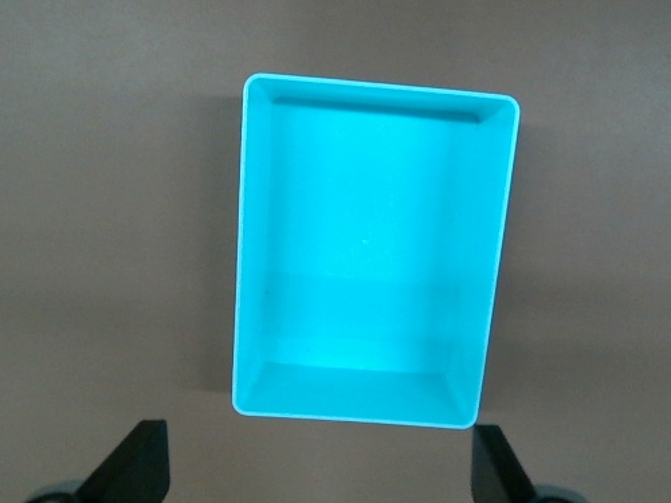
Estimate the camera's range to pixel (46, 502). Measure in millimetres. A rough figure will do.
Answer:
110 mm
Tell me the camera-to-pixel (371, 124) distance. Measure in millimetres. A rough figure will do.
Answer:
547 mm
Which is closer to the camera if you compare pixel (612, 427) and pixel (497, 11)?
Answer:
pixel (497, 11)
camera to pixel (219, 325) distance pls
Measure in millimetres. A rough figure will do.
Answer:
598 mm
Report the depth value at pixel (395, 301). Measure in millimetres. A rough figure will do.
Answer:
583 mm
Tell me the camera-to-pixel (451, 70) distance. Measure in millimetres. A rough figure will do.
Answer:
533 mm
